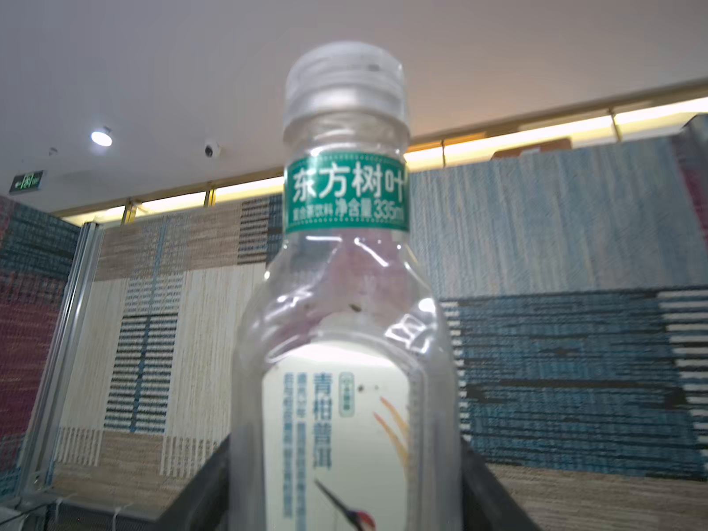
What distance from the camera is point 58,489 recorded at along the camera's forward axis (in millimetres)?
572

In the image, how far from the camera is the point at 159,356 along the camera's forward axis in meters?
0.58

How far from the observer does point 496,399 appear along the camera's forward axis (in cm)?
43.6

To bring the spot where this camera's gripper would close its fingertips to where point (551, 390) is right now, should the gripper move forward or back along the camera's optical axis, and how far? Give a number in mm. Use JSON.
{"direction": "forward", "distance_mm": 329}

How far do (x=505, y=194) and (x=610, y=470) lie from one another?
37.1cm

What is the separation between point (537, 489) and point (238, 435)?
494 mm

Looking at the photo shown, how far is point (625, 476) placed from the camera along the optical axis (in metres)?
0.39

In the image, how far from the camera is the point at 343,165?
7.4cm

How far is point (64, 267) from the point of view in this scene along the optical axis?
671 millimetres

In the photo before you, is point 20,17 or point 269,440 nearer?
point 269,440

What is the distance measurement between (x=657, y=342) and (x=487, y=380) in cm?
21.6

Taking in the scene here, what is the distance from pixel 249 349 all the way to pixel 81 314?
2.778 feet

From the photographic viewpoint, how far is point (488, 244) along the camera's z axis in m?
0.48

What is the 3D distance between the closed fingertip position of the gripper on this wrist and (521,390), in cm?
42.8

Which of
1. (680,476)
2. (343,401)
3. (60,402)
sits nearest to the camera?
(343,401)

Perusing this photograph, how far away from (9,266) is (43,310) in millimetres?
107

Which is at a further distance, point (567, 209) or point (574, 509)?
point (567, 209)

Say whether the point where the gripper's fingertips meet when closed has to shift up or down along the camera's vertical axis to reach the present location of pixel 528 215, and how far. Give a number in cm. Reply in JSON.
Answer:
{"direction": "up", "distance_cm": 12.2}

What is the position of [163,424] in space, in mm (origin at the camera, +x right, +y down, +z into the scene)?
(-360, 280, 552)

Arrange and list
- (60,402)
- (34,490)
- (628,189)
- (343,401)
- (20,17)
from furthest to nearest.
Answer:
(20,17), (60,402), (34,490), (628,189), (343,401)

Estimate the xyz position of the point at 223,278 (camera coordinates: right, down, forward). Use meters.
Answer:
(-0.259, 0.025, 0.580)

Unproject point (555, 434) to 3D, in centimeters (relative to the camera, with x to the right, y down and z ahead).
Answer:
(26.8, 21.1, 41.3)

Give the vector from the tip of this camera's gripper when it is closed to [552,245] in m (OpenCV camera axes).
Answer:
(0.301, -0.078, 0.365)

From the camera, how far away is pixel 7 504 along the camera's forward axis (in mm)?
508

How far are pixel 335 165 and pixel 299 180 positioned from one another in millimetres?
10

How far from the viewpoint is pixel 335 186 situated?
74 millimetres

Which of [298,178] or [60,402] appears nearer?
[298,178]
